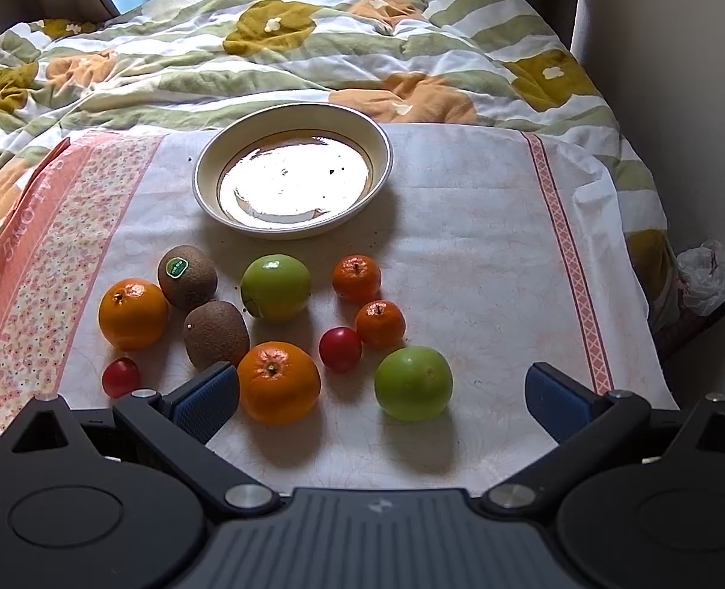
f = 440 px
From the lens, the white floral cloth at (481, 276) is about 37.9cm away.
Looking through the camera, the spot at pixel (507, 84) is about 81.8cm away.
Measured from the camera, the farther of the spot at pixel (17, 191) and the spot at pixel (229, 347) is the spot at pixel (17, 191).
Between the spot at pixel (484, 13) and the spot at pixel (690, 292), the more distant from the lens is the spot at pixel (484, 13).
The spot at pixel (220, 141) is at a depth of 45.3cm.
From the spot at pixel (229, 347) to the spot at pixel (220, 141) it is 25.5cm.
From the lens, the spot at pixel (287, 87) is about 88.0cm away.
